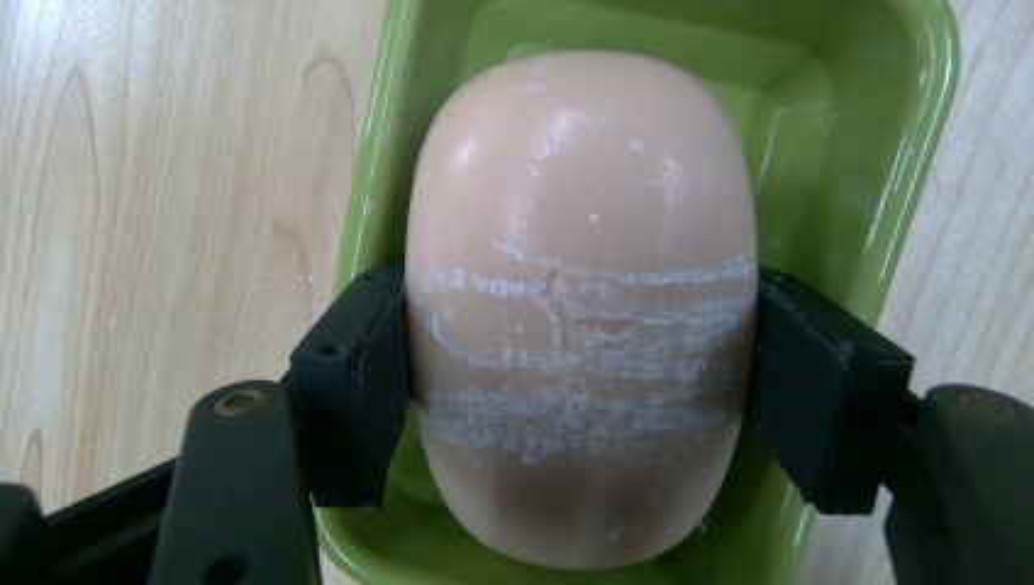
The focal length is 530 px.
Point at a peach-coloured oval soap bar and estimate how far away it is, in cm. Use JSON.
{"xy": [584, 257], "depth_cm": 6.6}
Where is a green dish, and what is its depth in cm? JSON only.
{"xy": [827, 71], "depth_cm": 9.7}
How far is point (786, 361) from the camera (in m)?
0.072
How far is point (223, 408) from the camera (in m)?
0.066
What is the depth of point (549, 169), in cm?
6.6
